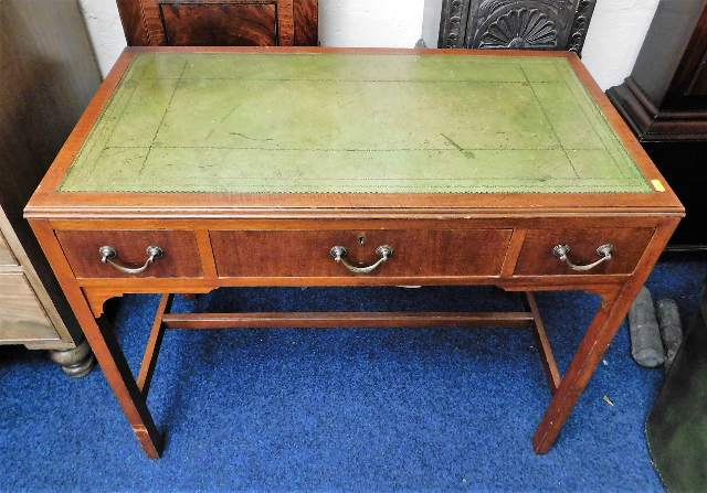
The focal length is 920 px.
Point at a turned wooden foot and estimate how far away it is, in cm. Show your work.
Pixel: (75, 360)
Edges: (51, 358), (95, 361)
Span in pixels = √((95 − 51)² + (361 − 358)²) = 44 px
True span ≈ 9.8 cm
Distance from the camera = focal length × true span ÷ span in pixels = 920 × 9.8 ÷ 44 = 204.9 cm
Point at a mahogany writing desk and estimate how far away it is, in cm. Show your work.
Pixel: (348, 194)
Edges: (34, 194), (671, 194)
Span in pixels = 671 − 34 = 637 px
True span ≈ 107.3 cm
Distance from the camera = focal length × true span ÷ span in pixels = 920 × 107.3 ÷ 637 = 155.0 cm
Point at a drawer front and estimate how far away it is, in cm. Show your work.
Pixel: (360, 252)
Edges: (214, 254), (504, 252)
Span in pixels = √((504 − 214)² + (254 − 252)²) = 290 px
True span ≈ 48.0 cm
Distance from the camera = focal length × true span ÷ span in pixels = 920 × 48.0 ÷ 290 = 152.3 cm
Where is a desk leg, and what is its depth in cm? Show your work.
Pixel: (103, 345)
Edges: (34, 220), (158, 458)
Span in pixels = √((158 − 34)² + (458 − 220)²) = 268 px
True span ≈ 49.1 cm
Distance from the camera = focal length × true span ÷ span in pixels = 920 × 49.1 ÷ 268 = 168.6 cm
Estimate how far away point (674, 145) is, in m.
2.087
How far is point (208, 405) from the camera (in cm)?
203.9
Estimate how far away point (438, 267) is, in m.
1.559
